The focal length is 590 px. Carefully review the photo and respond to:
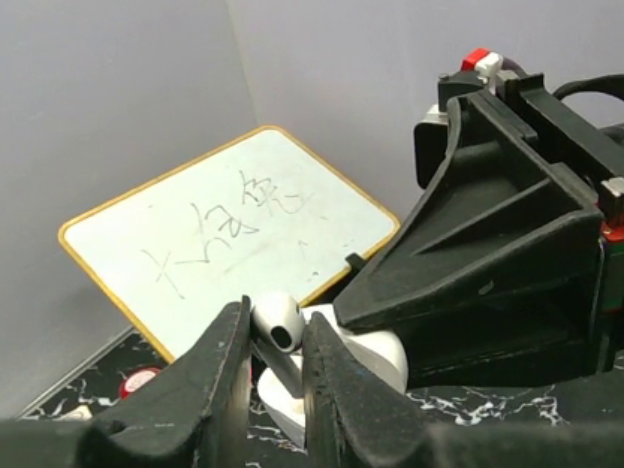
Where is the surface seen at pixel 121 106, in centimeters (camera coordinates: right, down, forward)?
(-20.7, -13.8, 63.2)

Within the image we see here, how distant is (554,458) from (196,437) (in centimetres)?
4.6

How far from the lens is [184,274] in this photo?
21.32 inches

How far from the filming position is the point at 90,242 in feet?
1.77

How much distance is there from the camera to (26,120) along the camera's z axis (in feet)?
1.79

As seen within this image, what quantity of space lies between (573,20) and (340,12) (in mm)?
243

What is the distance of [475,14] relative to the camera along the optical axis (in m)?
0.57

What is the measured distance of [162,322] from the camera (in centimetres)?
50.2

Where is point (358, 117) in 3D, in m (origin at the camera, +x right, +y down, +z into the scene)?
(0.054, -0.138, 0.707)

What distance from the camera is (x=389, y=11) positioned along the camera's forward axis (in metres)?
0.62

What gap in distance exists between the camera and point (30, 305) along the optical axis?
56.5 cm

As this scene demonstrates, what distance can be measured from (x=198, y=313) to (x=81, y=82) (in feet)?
0.89

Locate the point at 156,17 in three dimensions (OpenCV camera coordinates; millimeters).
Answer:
(-175, -243, 656)

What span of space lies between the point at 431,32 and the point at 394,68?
58 mm

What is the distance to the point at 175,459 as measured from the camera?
0.05m

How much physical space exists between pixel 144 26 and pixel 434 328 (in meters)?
0.56

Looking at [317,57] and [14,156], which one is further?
[317,57]

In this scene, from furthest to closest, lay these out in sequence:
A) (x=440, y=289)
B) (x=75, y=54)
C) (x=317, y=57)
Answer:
(x=317, y=57) → (x=75, y=54) → (x=440, y=289)

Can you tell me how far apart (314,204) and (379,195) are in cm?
13.0

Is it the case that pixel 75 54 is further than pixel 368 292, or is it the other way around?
pixel 75 54

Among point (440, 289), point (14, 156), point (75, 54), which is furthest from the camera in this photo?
point (75, 54)

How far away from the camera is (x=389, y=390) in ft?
0.30

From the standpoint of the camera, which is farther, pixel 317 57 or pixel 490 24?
pixel 317 57
